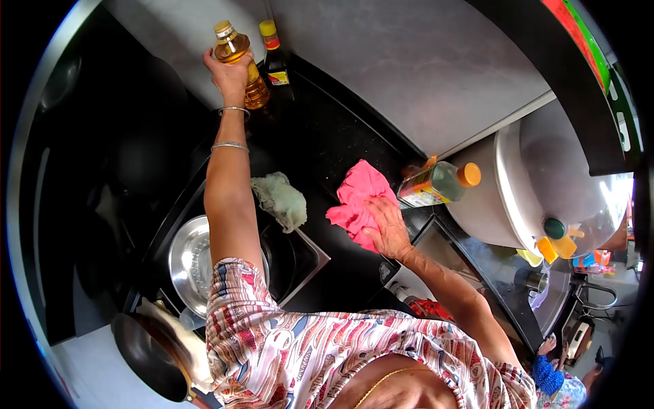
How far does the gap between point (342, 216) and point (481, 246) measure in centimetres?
40.5

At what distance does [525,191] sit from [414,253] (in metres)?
0.26

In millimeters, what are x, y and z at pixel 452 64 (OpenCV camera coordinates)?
(160, -179, 190)

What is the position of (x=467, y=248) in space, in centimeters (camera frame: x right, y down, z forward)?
(37.1, 11.9, 46.0)

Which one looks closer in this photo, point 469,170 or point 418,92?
point 469,170

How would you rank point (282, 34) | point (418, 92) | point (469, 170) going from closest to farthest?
point (469, 170)
point (418, 92)
point (282, 34)

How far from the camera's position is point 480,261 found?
1.501 ft

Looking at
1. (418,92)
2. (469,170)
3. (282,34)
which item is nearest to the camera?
(469,170)

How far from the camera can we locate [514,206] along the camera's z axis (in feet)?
0.71

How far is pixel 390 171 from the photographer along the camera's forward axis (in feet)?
1.57

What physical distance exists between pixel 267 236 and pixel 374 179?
0.28 metres

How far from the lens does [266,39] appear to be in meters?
0.33

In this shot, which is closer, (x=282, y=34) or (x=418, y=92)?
(x=418, y=92)

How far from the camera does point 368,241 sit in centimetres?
42.5

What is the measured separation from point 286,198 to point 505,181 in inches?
15.52

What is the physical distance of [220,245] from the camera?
0.23 metres

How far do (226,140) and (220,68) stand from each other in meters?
0.15

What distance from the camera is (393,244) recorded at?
41.2 cm

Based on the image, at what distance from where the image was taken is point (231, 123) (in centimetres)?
29.4

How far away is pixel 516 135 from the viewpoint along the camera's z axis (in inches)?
8.25

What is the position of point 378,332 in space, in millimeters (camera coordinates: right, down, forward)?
(59, 150, 208)

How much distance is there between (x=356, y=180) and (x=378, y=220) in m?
0.10
